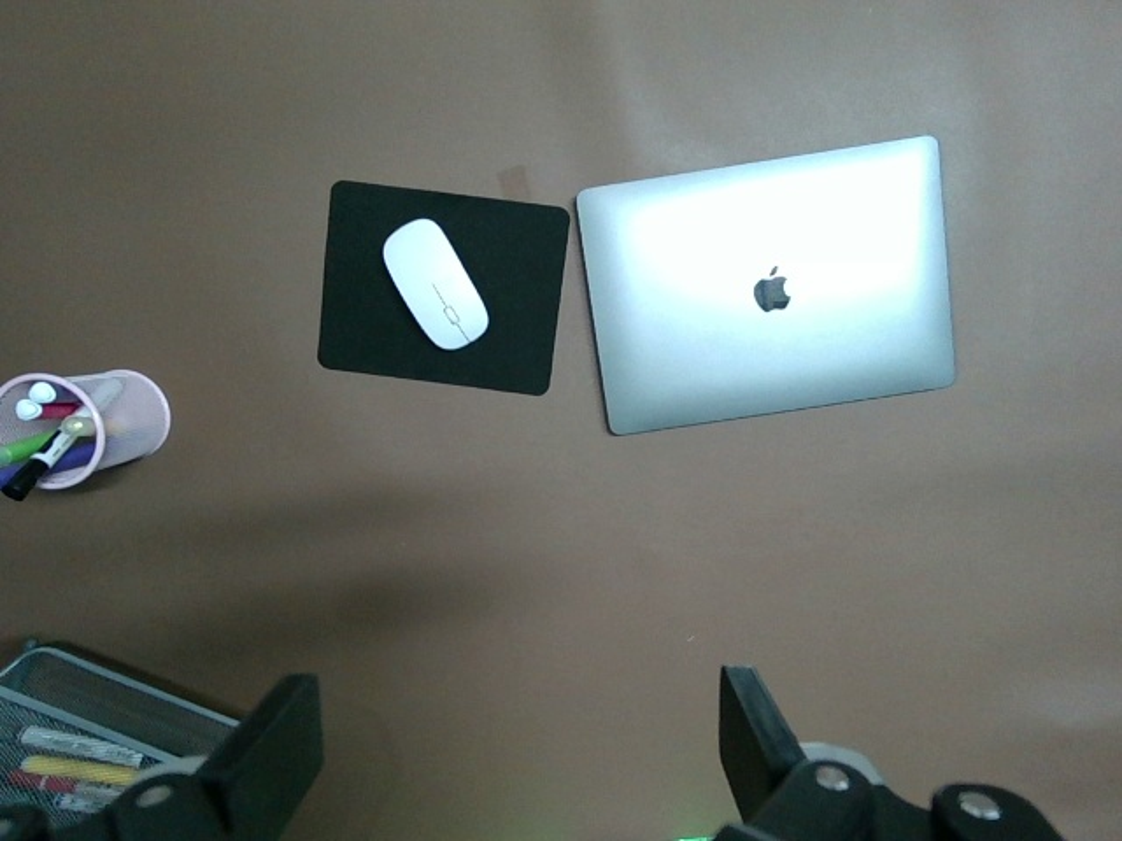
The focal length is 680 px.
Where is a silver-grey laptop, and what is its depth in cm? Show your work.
Position in the image: (765, 288)
Edges: (593, 312), (945, 260)
Size in the image = √((945 − 593)² + (312 − 260)²) = 356 px
True size ≈ 30.1 cm
Depth = focal length × true size / size in the image = 680 × 30.1 / 356 = 57.5 cm
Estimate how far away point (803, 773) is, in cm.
10.6
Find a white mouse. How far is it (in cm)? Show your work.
Position in the image: (433, 284)
Edges: (402, 226), (467, 344)
Size in the image = √((467 − 402)² + (344 − 226)²) = 135 px
True size ≈ 11.3 cm
Depth = focal length × true size / size in the image = 680 × 11.3 / 135 = 56.9 cm
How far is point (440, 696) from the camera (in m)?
0.64
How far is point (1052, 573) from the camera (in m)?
0.61
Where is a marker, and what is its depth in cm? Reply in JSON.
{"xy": [28, 410], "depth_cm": 48.3}
